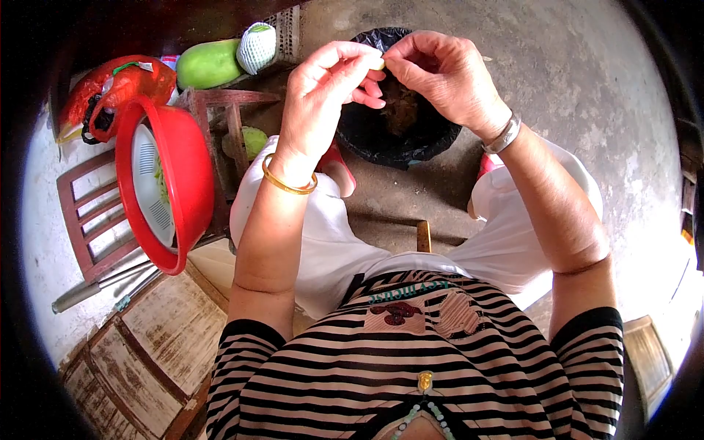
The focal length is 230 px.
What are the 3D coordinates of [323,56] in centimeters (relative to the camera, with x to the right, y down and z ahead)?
(-3.6, -14.0, 14.9)

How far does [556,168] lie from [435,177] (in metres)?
0.526

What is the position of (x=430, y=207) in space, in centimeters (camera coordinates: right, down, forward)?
(20.8, -5.1, 72.7)

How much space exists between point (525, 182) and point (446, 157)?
0.493 meters

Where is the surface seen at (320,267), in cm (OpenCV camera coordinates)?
(-7.7, 7.3, 36.6)

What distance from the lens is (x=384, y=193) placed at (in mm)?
748

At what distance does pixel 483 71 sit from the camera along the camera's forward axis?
13.9cm

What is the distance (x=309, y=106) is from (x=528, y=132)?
0.192m

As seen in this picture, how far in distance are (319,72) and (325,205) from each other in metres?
0.268

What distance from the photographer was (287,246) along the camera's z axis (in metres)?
0.254

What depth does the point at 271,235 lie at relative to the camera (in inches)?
9.20

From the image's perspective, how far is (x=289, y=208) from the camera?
0.740ft

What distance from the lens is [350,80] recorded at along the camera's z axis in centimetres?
16.0

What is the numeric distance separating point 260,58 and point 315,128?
55.4 cm

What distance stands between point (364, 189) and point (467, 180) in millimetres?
343

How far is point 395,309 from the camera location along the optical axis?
235 mm

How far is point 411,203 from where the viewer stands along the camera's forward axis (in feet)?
2.422

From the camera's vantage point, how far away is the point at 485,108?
15.1 cm
